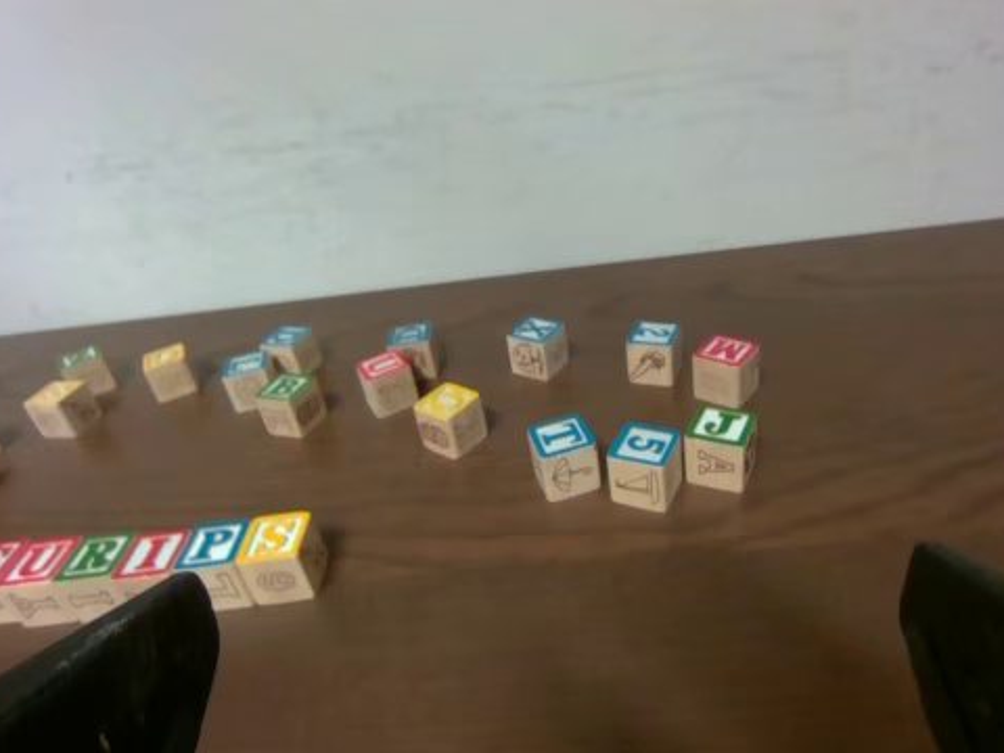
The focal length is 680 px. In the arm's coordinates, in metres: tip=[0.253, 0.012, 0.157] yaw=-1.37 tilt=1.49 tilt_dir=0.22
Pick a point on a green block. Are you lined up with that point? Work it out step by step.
Green block: pixel (720, 425)
Where the gripper would land, going straight down: below the image
Offset right in the image ≈ 0.073 m
Offset up in the image ≈ 0.222 m
Image right, in the arm's axes = (cos(yaw), sin(yaw)) = (cos(-1.37), sin(-1.37)) = (0.199, -0.980)
Image up, in the arm's axes = (-sin(yaw), cos(yaw)) = (0.980, 0.199)
Move = offset right × image right + offset up × image up = 0.073 × (0.199, -0.980) + 0.222 × (0.980, 0.199) = (0.232, -0.027) m
Goal = tip + move = (0.253, 0.012) + (0.232, -0.027) = (0.485, -0.015) m
Distance to move = √(0.232² + (-0.027)²) = 0.234 m
Lined up (within 0.02 m)? 0.234 ≥ 0.02, so no
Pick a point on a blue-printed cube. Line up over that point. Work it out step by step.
Blue-printed cube: pixel (645, 450)
Where the gripper would land, going straight down: below the image
Offset right in the image ≈ 0.032 m
Offset up in the image ≈ 0.210 m
Image right, in the arm's axes = (cos(yaw), sin(yaw)) = (cos(-1.37), sin(-1.37)) = (0.199, -0.980)
Image up, in the arm's axes = (-sin(yaw), cos(yaw)) = (0.980, 0.199)
Move = offset right × image right + offset up × image up = 0.032 × (0.199, -0.980) + 0.210 × (0.980, 0.199) = (0.212, 0.010) m
Goal = tip + move = (0.253, 0.012) + (0.212, 0.010) = (0.465, 0.022) m
Distance to move = √(0.212² + 0.010²) = 0.212 m
Already lined up (within 0.02 m)? 0.212 ≥ 0.02, so no
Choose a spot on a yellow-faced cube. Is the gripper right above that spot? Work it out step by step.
Yellow-faced cube: pixel (450, 411)
Where the gripper would land, going straight down: below the image
Offset right in the image ≈ -0.072 m
Offset up in the image ≈ 0.264 m
Image right, in the arm's axes = (cos(yaw), sin(yaw)) = (cos(-1.37), sin(-1.37)) = (0.199, -0.980)
Image up, in the arm's axes = (-sin(yaw), cos(yaw)) = (0.980, 0.199)
Move = offset right × image right + offset up × image up = -0.072 × (0.199, -0.980) + 0.264 × (0.980, 0.199) = (0.244, 0.123) m
Goal = tip + move = (0.253, 0.012) + (0.244, 0.123) = (0.497, 0.135) m
Distance to move = √(0.244² + 0.123²) = 0.273 m
Lined up (within 0.02 m)? 0.273 ≥ 0.02, so no
